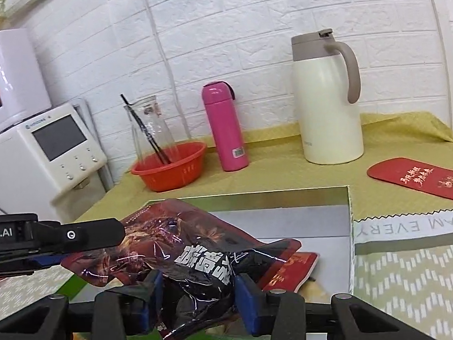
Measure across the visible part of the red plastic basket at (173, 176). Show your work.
Real span ≈ 14.7 cm
Edges: (142, 180), (203, 156)
Apparent span = √((203 − 142)² + (180 − 156)²) = 66 px
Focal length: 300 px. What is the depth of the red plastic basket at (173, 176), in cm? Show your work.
Depth = focal length × real span ÷ apparent span = 300 × 14.7 ÷ 66 = 66.8 cm
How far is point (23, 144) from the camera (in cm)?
65.9
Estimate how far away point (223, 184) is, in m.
0.602
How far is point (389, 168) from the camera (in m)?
0.451
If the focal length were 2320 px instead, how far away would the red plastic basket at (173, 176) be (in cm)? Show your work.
Depth = focal length × real span ÷ apparent span = 2320 × 14.7 ÷ 66 = 516.7 cm
